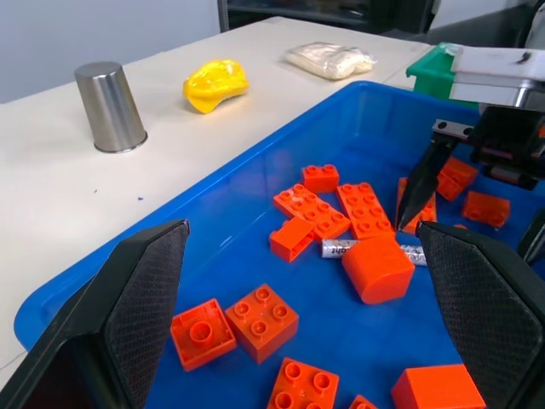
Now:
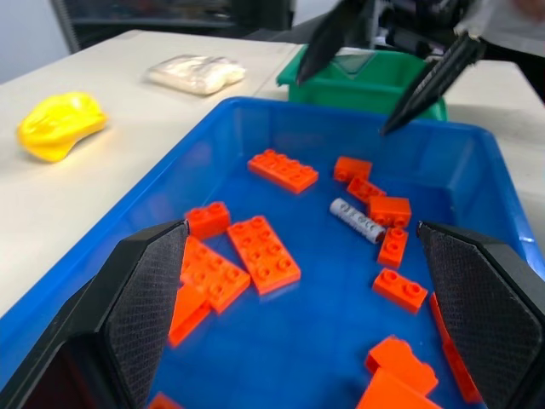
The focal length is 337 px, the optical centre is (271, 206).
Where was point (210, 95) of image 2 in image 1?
[338, 80]
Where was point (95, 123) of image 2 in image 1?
[239, 88]
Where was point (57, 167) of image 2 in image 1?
[205, 117]
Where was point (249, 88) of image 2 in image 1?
[376, 78]
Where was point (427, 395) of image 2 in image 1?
hidden
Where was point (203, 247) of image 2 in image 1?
[312, 194]
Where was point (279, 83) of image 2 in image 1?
[408, 74]
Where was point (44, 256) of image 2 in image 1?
[191, 178]
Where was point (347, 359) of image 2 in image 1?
[421, 308]
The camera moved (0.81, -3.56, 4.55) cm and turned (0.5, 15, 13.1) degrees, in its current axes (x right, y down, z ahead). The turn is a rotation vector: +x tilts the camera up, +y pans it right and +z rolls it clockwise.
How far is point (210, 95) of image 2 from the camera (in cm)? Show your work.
Match in image 1: (338, 80)
Lens distortion: small
Corrected for the turn = (338, 80) rotated by (-0.5, -15, -13.1) degrees = (220, 82)
Shift in y = 82 - 95 = -13 px
Pixels from centre = 82 - 206 = -124 px
Depth = (focal length * move down - pixels from centre * move ahead) / shift = (337 * (-3.56) - (-124) * 4.55) / (-13) = (-1199.72 - (-564.2)) / (-13) = -635.52 / (-13) = 48.9 cm
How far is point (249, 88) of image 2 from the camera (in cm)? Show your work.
Match in image 1: (376, 78)
Lens distortion: small
Corrected for the turn = (376, 78) rotated by (-0.5, -15, -13.1) degrees = (255, 76)
Shift in y = 76 - 88 = -12 px
Pixels from centre = 76 - 206 = -130 px
Depth = (focal length * move down - pixels from centre * move ahead) / shift = (337 * (-3.56) - (-130) * 4.55) / (-12) = (-1199.72 - (-591.5)) / (-12) = -608.22 / (-12) = 50.7 cm
